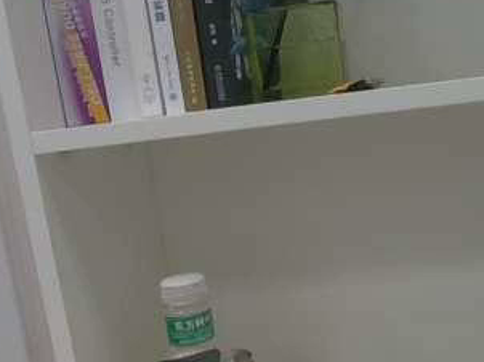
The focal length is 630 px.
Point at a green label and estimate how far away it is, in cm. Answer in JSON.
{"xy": [185, 329], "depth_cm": 54.8}
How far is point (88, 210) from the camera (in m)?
0.596
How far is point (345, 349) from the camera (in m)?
0.775
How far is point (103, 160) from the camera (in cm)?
63.6
